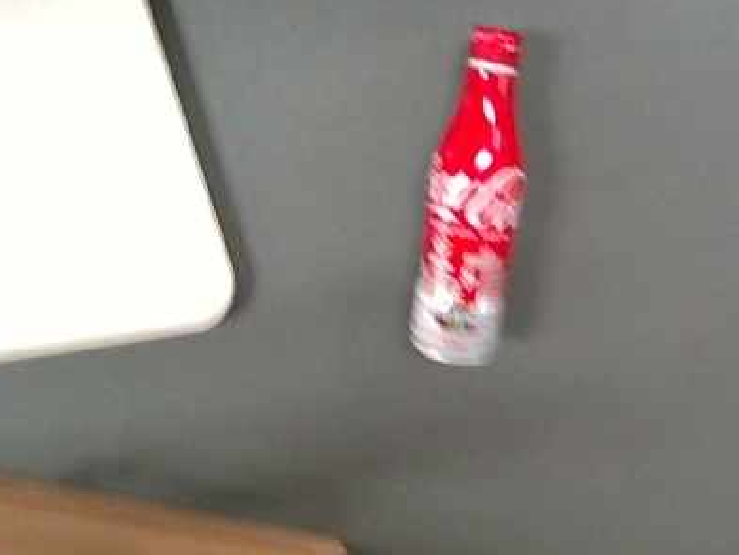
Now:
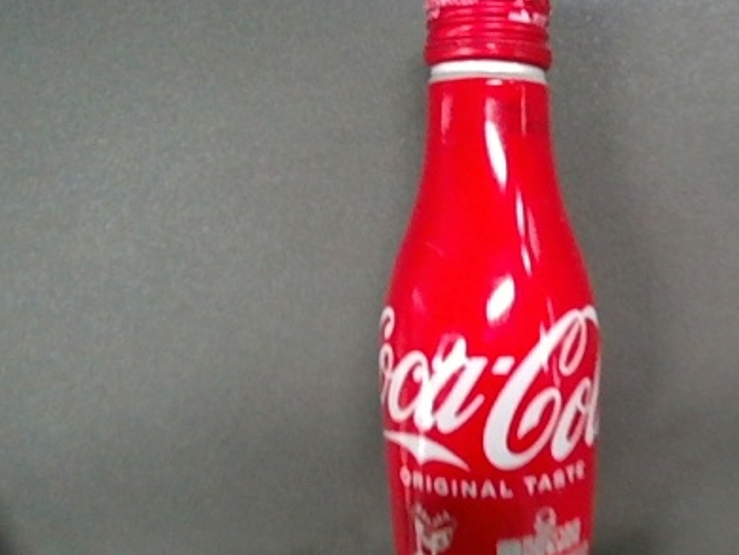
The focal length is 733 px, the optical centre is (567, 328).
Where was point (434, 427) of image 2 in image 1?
[448, 204]
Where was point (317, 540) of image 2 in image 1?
[383, 258]
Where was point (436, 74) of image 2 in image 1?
[470, 63]
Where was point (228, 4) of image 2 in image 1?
[382, 2]
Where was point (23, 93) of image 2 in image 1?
[283, 27]
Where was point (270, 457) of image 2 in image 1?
[368, 215]
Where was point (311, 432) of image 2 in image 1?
[389, 207]
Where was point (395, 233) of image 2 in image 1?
[442, 121]
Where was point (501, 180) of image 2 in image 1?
[490, 113]
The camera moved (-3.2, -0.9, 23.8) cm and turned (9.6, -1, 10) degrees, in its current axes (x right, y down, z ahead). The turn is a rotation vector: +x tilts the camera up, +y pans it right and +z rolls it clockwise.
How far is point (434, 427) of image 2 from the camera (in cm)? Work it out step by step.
Match in image 1: (448, 204)
Lens distortion: small
Without the rotation = (448, 204) rotated by (-9.6, 1, -10) degrees = (454, 349)
Disparity in y = 349 − 427 = -78 px
Pixels from centre = 349 − 328 = 21 px
Depth = (focal length × move down − pixels from centre × move ahead) ÷ disparity = (733 × (-0.9) − 21 × 23.8) ÷ (-78) = (-659.7 − 499.8) ÷ (-78) = -1159.5 ÷ (-78) = 14.9 cm
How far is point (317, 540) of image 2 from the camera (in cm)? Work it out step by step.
Match in image 1: (383, 258)
Lens distortion: small
Without the rotation = (383, 258) rotated by (-9.6, 1, -10) degrees = (398, 412)
Disparity in y = 412 − 540 = -128 px
Pixels from centre = 412 − 328 = 84 px
Depth = (focal length × move down − pixels from centre × move ahead) ÷ disparity = (733 × (-0.9) − 84 × 23.8) ÷ (-128) = (-659.7 − 1999.2) ÷ (-128) = -2658.9 ÷ (-128) = 20.8 cm
